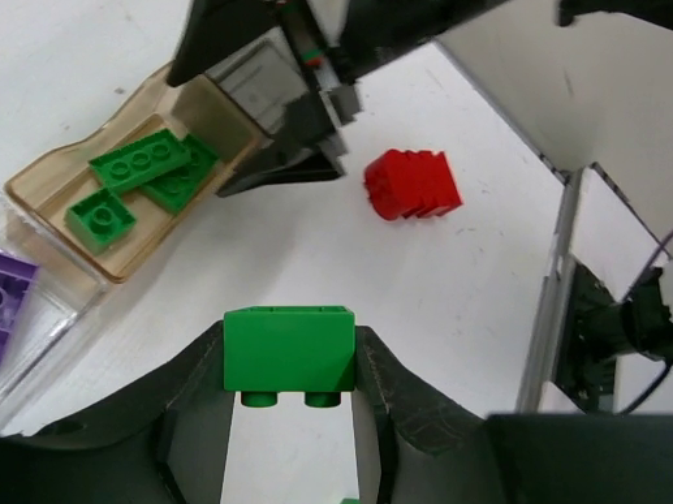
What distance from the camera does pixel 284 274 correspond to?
426 millimetres

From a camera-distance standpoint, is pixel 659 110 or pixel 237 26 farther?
pixel 659 110

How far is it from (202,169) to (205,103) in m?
0.050

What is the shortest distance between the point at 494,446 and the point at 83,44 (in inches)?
17.54

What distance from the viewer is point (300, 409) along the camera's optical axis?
39.0 cm

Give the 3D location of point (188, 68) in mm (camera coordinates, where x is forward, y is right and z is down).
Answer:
(311, -90, -111)

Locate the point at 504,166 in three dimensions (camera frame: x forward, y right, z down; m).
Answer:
(0.685, 0.219, -0.112)

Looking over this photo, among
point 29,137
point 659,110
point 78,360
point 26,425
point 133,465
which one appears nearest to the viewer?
point 133,465

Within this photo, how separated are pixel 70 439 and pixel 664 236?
3.233 feet

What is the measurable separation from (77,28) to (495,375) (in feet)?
1.630

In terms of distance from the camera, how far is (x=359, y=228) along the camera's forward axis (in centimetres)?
49.5

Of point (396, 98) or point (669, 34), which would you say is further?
point (669, 34)

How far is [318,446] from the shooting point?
38.9 cm

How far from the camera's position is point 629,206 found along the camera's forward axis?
0.851 m

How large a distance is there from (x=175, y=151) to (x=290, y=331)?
29.0 centimetres

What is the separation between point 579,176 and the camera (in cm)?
80.4

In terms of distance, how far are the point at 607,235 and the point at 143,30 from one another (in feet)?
2.233

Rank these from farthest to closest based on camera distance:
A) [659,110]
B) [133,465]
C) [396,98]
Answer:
[659,110] → [396,98] → [133,465]

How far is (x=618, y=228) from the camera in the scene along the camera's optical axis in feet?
2.643

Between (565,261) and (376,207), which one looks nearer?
(376,207)

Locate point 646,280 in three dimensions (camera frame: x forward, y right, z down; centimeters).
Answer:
(56.6, 33.6, 3.2)

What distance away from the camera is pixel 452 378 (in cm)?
49.8

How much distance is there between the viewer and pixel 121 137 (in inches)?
14.71
